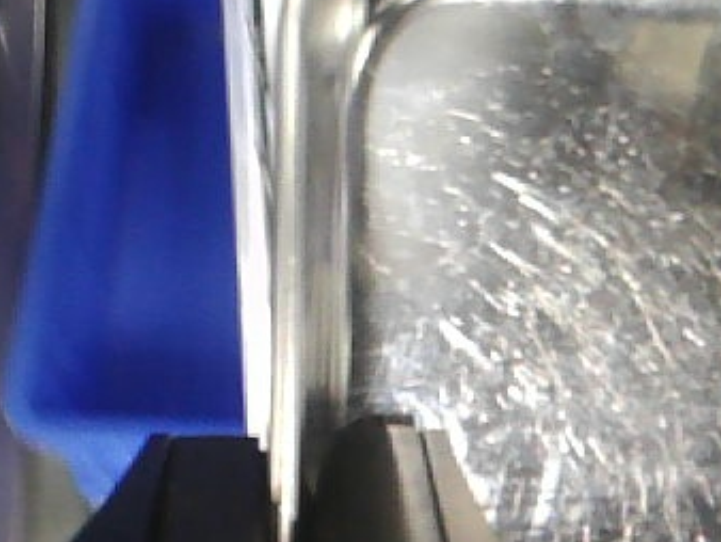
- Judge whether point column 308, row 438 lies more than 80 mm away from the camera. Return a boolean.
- True
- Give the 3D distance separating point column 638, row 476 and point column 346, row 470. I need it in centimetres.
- 7.1 cm.
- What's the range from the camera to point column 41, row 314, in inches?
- 19.2 in.
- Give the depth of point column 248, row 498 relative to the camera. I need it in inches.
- 3.9 in.
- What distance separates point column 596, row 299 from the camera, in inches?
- 6.7 in.
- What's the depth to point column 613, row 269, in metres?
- 0.172 m.
